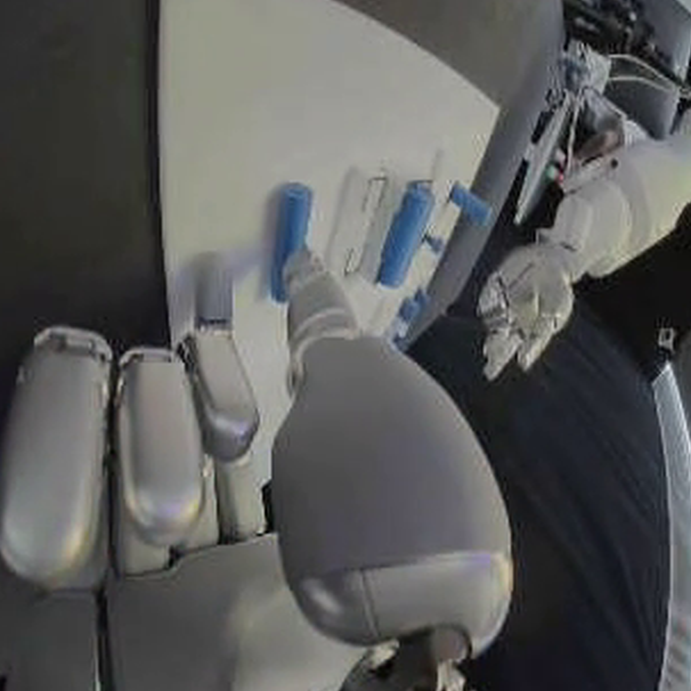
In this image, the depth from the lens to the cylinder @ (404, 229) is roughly 0.205 m.
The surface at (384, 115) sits 0.166 m from the camera.
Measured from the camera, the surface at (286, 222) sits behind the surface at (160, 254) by 0.036 m.
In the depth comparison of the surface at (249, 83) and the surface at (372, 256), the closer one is the surface at (249, 83).
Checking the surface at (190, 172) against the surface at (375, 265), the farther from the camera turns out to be the surface at (375, 265).
